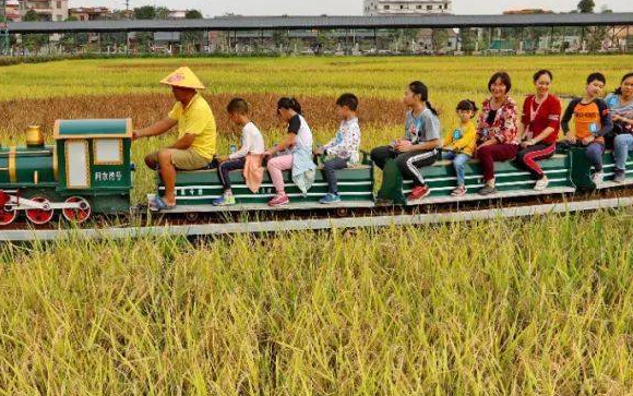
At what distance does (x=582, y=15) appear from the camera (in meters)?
61.1

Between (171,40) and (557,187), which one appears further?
(171,40)

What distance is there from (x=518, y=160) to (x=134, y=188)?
4.25m

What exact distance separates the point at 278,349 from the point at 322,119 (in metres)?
10.7

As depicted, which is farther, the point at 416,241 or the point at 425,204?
the point at 425,204

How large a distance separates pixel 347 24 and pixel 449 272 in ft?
167

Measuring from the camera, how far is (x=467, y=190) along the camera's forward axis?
6.48 metres

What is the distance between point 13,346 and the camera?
3.62m

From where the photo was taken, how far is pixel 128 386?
304 centimetres

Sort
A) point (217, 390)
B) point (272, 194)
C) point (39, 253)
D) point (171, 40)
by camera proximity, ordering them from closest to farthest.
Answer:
point (217, 390), point (39, 253), point (272, 194), point (171, 40)

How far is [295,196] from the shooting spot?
6.05 meters

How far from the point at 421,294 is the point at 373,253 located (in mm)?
750

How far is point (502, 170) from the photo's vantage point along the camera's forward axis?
21.6 ft

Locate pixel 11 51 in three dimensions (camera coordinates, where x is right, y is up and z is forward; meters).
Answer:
(-31.63, 15.01, 69.84)

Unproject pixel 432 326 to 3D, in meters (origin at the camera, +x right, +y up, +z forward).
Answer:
(0.64, -0.72, 3.61)

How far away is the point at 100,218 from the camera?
5.78m

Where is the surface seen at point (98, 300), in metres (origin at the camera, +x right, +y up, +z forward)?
(-1.37, -0.65, 4.09)

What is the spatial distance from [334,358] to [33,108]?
14.7m

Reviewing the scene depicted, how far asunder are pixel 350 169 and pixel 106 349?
312cm

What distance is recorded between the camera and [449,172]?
6.41 m

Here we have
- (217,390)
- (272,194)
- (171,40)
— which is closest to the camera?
(217,390)

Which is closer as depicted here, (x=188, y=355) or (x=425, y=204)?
(x=188, y=355)

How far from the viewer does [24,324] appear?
3.57m
